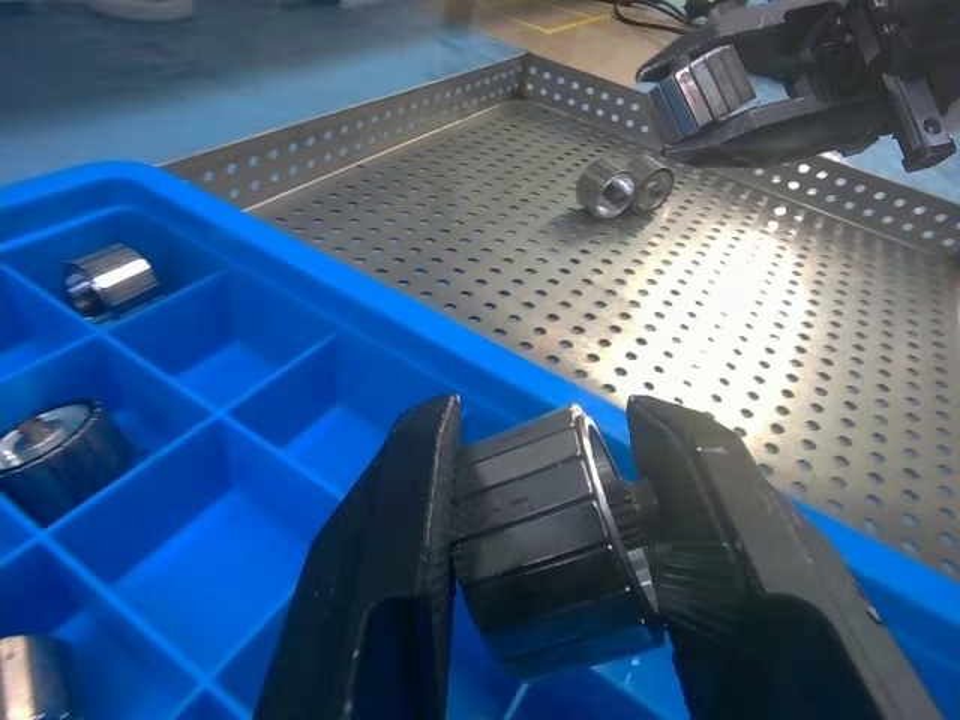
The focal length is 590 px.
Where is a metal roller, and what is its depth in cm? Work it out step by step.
Location: (548, 521)
Endpoints: (520, 428), (581, 665)
Apparent size = sqrt((581 - 520)^2 + (665 - 428)^2) = 245 px
Physical size: about 3.3 cm
Distance from the camera = focal length * physical size / apparent size = 590 * 3.3 / 245 = 7.9 cm
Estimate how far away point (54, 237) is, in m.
0.211
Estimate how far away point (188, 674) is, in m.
0.123
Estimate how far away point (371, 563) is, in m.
0.060
